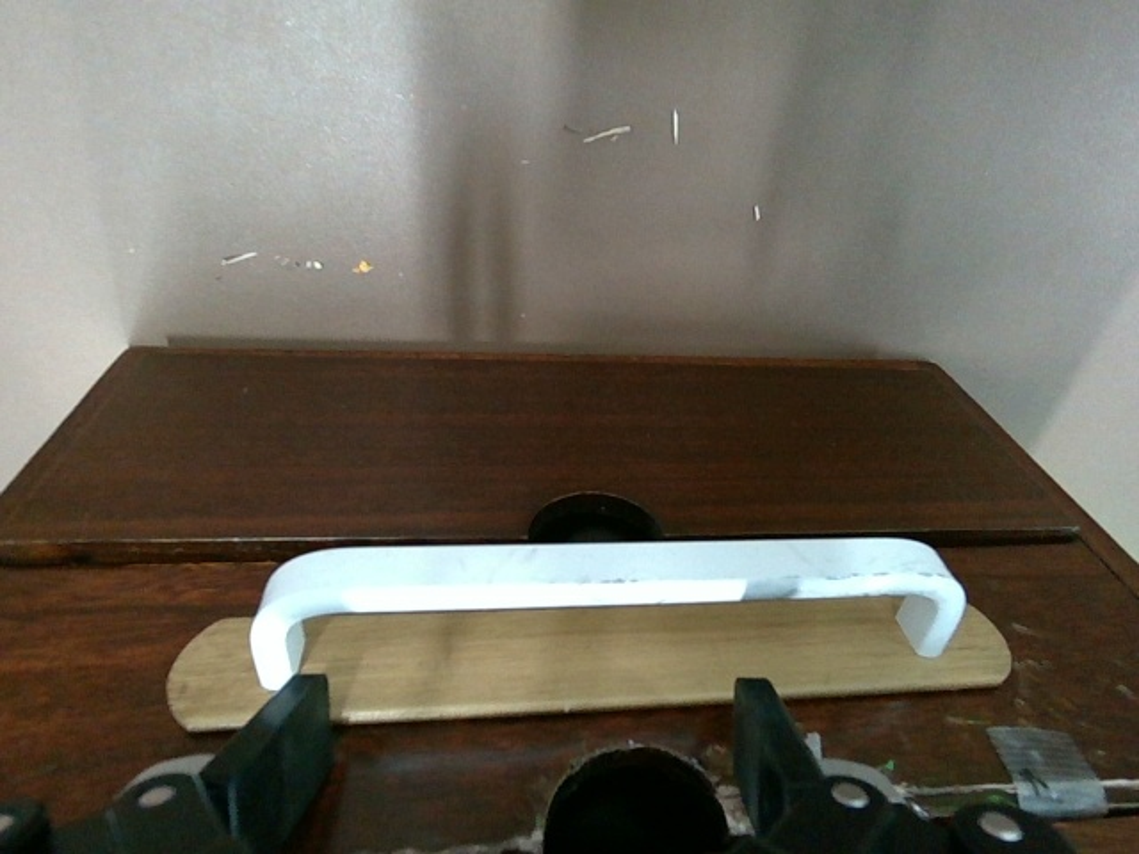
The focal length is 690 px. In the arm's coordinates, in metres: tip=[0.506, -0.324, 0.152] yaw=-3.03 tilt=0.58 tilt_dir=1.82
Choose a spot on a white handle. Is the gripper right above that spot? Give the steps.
White handle: at (374, 579)
Spot straight below the gripper: (517, 436)
Error right in the image ≈ -0.030 m
Error up in the image ≈ 0.040 m, ignoring height (the point only appears below the landing spot because of the viewpoint)
Image right, in the arm's axes = (cos(yaw), sin(yaw)) = (cos(-3.03), sin(-3.03)) = (-0.994, -0.111)
Image up, in the arm's axes = (-sin(yaw), cos(yaw)) = (0.111, -0.994)
Move = error right · image right + error up · image up = -0.030 · (-0.994, -0.111) + 0.040 · (0.111, -0.994) = (0.034, -0.036) m
New position = tip + move = (0.506, -0.324) + (0.034, -0.036) = (0.540, -0.360) m
Length of the move = √(0.034² + (-0.036)²) = 0.050 m
Lined up (within 0.02 m)? 0.050 ≥ 0.02, so no
